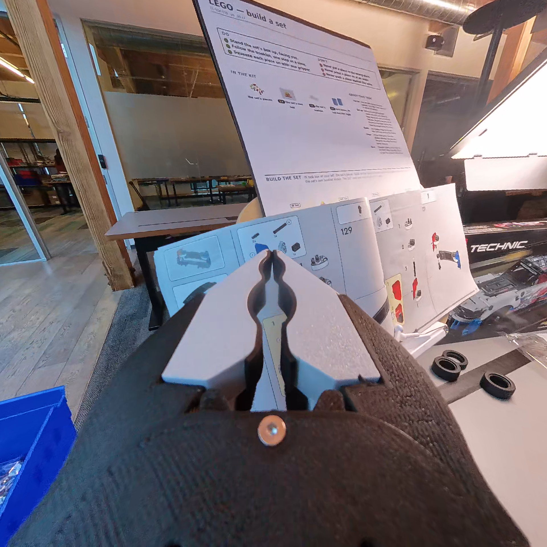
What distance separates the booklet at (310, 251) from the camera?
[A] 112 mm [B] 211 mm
B

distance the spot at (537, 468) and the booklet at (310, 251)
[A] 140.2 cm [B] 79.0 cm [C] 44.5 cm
C

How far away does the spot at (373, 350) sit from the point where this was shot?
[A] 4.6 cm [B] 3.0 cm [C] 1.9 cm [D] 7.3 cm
D

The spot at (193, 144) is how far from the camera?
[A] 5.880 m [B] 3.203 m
B

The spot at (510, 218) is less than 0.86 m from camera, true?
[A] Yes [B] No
A

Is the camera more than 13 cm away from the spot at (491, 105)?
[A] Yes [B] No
A

